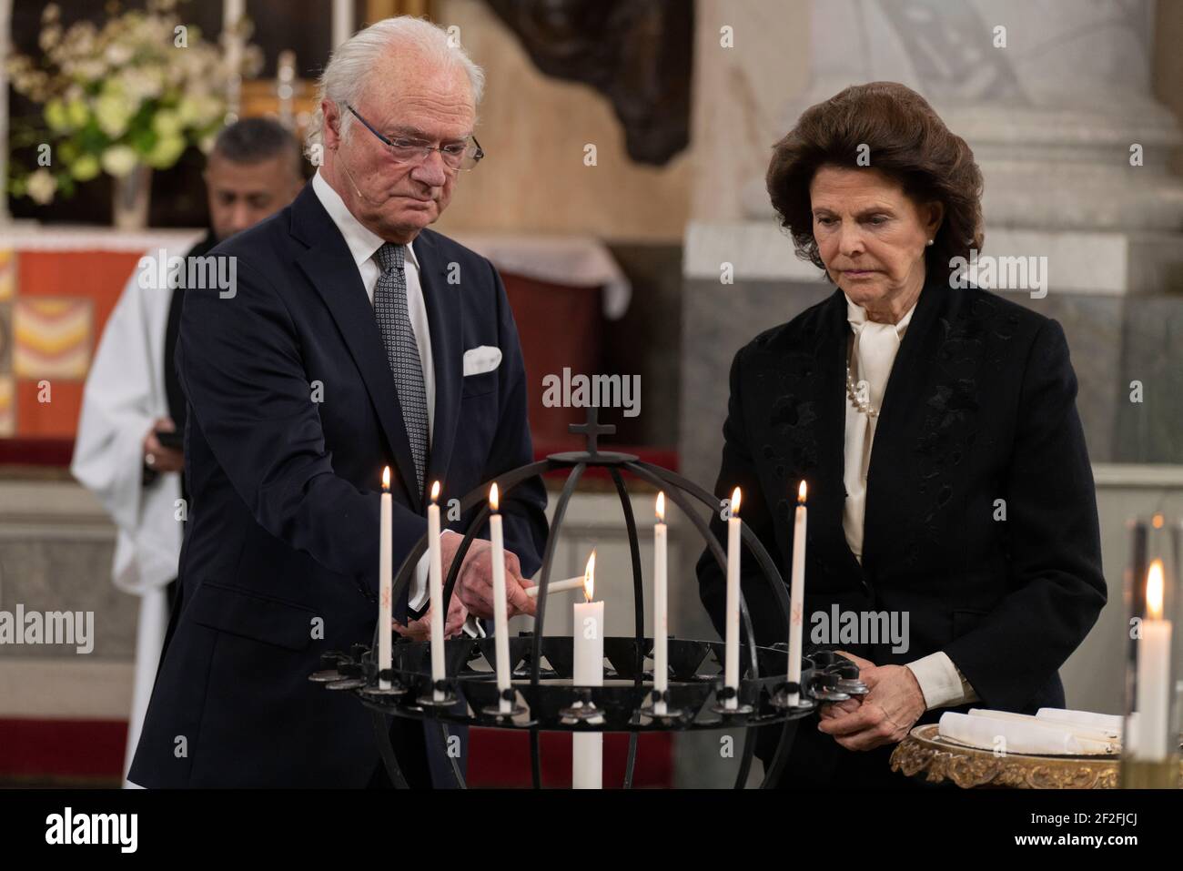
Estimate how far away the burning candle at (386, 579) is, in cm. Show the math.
Endpoints: (385, 467), (385, 692)
True span ≈ 25.2 cm
Apparent span = 692 − 467 = 225 px
Focal length ≈ 3510 px
Depth = focal length × true span ÷ apparent span = 3510 × 25.2 ÷ 225 = 393.1 cm
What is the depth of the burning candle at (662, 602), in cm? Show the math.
Endpoints: (660, 491), (660, 713)
True span ≈ 23.1 cm
Apparent span = 713 − 491 = 222 px
Depth = focal length × true span ÷ apparent span = 3510 × 23.1 ÷ 222 = 365.2 cm
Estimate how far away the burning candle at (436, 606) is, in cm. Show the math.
Endpoints: (432, 484), (439, 704)
True span ≈ 23.5 cm
Apparent span = √((439 − 432)² + (704 − 484)²) = 220 px
Depth = focal length × true span ÷ apparent span = 3510 × 23.5 ÷ 220 = 374.9 cm
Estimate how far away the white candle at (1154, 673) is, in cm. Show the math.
Endpoints: (1157, 559), (1147, 761)
True span ≈ 16.6 cm
Apparent span = √((1157 − 1147)² + (761 − 559)²) = 202 px
Depth = focal length × true span ÷ apparent span = 3510 × 16.6 ÷ 202 = 288.4 cm
